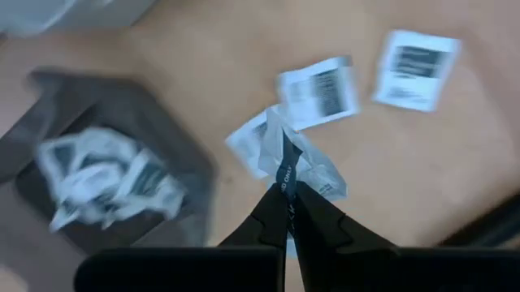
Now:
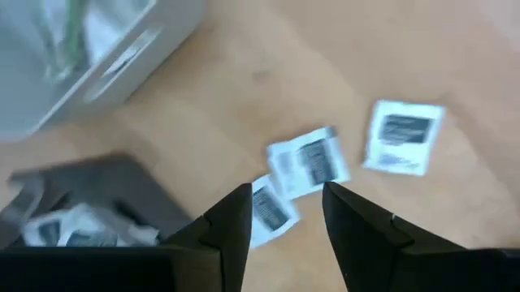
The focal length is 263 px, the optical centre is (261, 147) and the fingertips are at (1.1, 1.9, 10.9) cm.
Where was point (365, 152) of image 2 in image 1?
[376, 83]
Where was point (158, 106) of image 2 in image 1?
[168, 30]
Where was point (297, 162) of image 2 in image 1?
[309, 92]
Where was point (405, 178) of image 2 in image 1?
[413, 113]
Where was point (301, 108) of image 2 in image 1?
[316, 38]
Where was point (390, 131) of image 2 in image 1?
[403, 63]
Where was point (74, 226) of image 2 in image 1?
[85, 150]
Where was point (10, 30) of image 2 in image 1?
out of view
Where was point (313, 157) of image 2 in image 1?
[324, 88]
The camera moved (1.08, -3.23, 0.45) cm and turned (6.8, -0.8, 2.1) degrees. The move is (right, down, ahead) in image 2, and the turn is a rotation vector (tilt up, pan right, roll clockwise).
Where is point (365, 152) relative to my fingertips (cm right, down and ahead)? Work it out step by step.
Match in image 1: (376, 83)
Lens distortion: small
Corrected for the turn = (376, 83) rotated by (-6.8, 0.8, -2.1) degrees = (376, 111)
Disparity in y = 111 - 152 = -41 px
Pixels from centre = 111 - 147 = -36 px
Depth = (focal length * move down - pixels from centre * move ahead) / disparity = (263 * (-3.23) - (-36) * 0.45) / (-41) = (-849.49 - (-16.2)) / (-41) = -833.29 / (-41) = 20.3 cm
Right of the camera = (x - centre x) * depth / focal length = (365 - 261) * 20.3 / 263 = 8.0 cm
Down from the camera = (y - centre y) * depth / focal length = (152 - 147) * 20.3 / 263 = 0.4 cm
Offset = (right, down, depth) - fingertips = (8.0, 0.4, 20.3) - (1.1, 1.9, 10.9) = (6.9, -1.5, 9.4) cm
If I closed now, would that point be between the fingertips? no
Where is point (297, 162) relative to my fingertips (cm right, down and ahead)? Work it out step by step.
Match in image 1: (309, 92)
Lens distortion: small
Corrected for the turn = (309, 92) rotated by (-6.8, 0.8, -2.1) degrees = (310, 122)
Disparity in y = 122 - 162 = -40 px
Pixels from centre = 122 - 147 = -25 px
Depth = (focal length * move down - pixels from centre * move ahead) / disparity = (263 * (-3.23) - (-25) * 0.45) / (-40) = (-849.49 - (-11.25)) / (-40) = -838.24 / (-40) = 21.0 cm
Right of the camera = (x - centre x) * depth / focal length = (297 - 261) * 21.0 / 263 = 2.9 cm
Down from the camera = (y - centre y) * depth / focal length = (162 - 147) * 21.0 / 263 = 1.2 cm
Offset = (right, down, depth) - fingertips = (2.9, 1.2, 21.0) - (1.1, 1.9, 10.9) = (1.8, -0.7, 10.1) cm
If I closed now, would that point be between the fingertips? no
